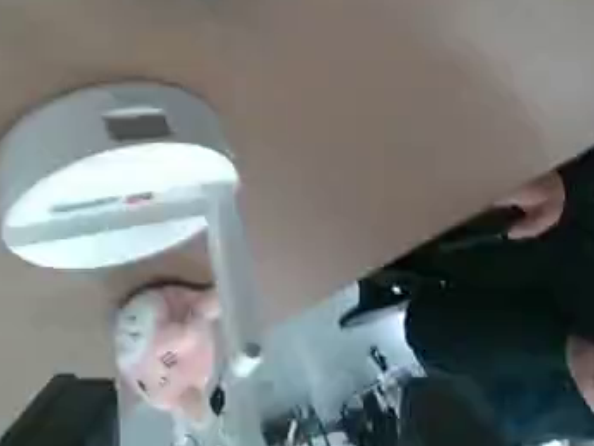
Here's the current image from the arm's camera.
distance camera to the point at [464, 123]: 48 cm.
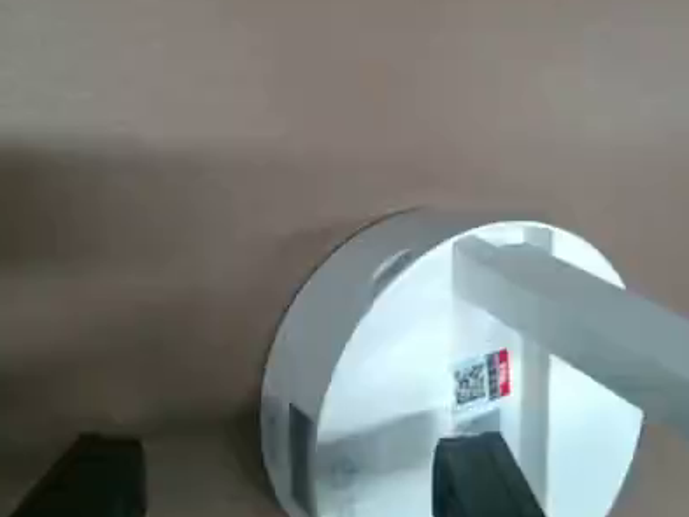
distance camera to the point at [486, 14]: 21 cm.
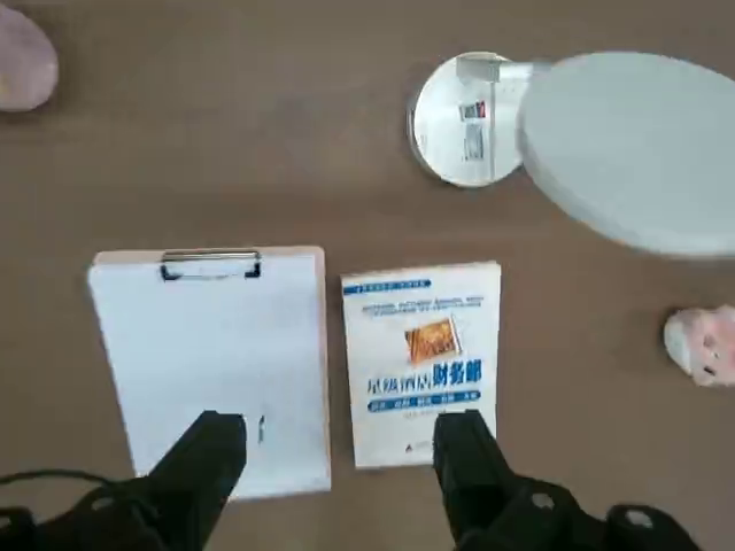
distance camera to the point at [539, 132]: 19 cm.
